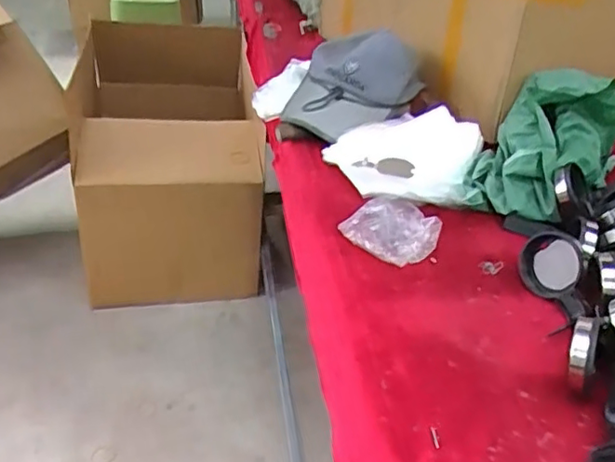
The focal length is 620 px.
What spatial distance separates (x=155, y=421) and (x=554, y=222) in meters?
1.010

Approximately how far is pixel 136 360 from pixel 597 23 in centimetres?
129.9

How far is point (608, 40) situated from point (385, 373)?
760 mm

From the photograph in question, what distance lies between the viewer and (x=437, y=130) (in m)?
0.914

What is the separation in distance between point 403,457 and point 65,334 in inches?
52.79

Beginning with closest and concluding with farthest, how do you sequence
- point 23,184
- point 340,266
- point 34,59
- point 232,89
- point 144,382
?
point 340,266 → point 34,59 → point 144,382 → point 23,184 → point 232,89

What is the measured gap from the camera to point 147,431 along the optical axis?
54.73 inches

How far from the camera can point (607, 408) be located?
20.48 inches

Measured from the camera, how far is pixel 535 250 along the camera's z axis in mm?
690

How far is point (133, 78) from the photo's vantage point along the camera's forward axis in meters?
2.374

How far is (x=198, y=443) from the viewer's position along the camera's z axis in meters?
1.317

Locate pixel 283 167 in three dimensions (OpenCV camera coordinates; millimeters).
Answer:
(-44, -118, 1141)

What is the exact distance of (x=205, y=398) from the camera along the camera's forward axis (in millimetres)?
1574

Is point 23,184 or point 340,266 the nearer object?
point 340,266

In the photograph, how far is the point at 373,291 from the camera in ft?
2.196

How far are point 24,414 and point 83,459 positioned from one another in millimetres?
214

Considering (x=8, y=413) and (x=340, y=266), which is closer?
(x=340, y=266)

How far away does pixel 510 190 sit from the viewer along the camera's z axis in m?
0.800

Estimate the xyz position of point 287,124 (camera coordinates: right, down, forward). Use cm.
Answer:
(-3.3, -17.2, 99.7)

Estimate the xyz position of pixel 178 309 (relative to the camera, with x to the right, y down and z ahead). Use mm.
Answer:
(-373, 227, 1792)

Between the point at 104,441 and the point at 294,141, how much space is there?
2.702 ft

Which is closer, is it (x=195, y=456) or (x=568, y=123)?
(x=568, y=123)

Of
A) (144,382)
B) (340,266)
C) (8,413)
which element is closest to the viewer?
(340,266)
